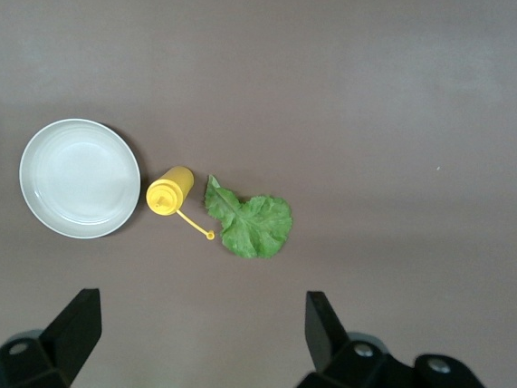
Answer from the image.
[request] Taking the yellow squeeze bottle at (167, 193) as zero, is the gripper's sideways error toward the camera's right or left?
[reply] Right.
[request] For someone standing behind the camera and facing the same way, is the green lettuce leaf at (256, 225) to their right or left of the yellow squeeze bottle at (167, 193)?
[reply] Right.
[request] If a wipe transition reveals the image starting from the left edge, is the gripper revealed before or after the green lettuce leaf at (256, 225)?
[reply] Before.
